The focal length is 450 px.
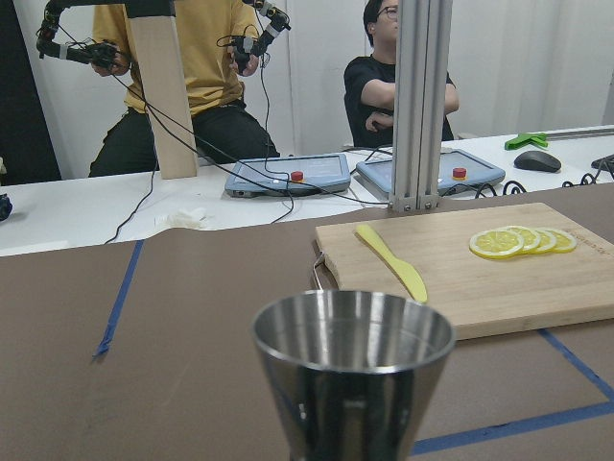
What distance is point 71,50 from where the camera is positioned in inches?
47.40

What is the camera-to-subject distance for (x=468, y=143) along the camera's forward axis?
135.9cm

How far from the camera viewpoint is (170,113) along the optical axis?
1138 millimetres

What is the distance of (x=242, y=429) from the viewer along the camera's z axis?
328 mm

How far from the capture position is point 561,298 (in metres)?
0.42

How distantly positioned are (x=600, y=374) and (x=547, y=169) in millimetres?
864

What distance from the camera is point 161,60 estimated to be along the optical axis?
3.551 ft

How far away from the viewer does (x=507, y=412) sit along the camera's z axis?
32.8 centimetres

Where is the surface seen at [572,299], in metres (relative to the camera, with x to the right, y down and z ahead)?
(0.250, 0.063, 0.421)

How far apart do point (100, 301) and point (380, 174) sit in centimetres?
72.3

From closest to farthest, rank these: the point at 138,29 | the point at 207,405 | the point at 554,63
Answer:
the point at 207,405, the point at 138,29, the point at 554,63

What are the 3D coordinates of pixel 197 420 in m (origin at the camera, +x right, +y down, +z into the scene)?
(-0.083, 0.141, 0.337)

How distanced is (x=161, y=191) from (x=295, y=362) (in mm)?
1026

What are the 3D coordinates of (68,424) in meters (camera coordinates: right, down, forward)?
(-0.182, 0.146, 0.339)

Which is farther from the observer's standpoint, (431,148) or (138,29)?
(138,29)

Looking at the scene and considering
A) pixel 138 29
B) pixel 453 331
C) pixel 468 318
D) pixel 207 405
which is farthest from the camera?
pixel 138 29

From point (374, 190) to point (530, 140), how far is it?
0.60 m

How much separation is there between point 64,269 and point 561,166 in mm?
1124

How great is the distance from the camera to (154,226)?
3.008 ft

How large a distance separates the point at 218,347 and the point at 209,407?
0.07m

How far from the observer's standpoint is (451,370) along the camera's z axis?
1.215 feet

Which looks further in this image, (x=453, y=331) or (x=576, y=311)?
(x=576, y=311)

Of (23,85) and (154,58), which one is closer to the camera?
(154,58)
